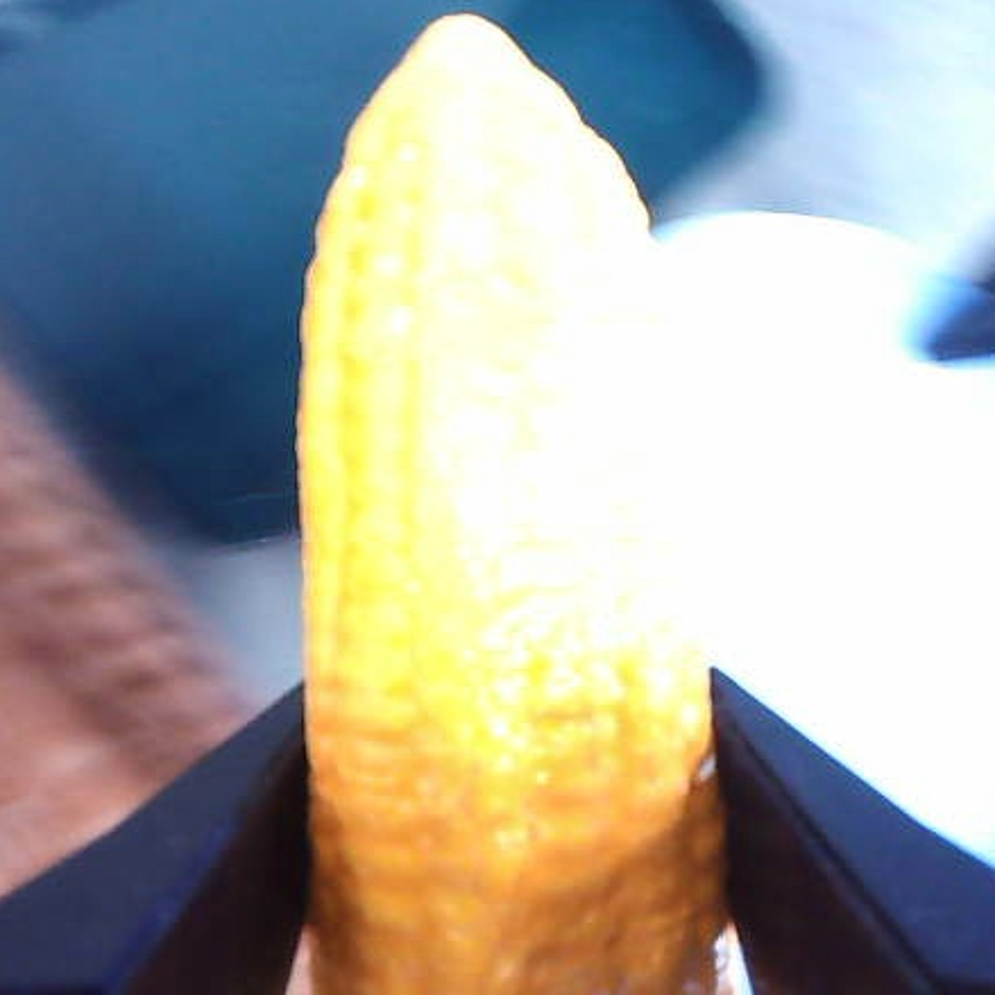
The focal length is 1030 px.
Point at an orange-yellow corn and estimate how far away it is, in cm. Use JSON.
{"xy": [517, 823], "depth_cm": 8.4}
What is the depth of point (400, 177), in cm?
9.7
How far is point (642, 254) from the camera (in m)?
0.11
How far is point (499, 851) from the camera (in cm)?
8.4
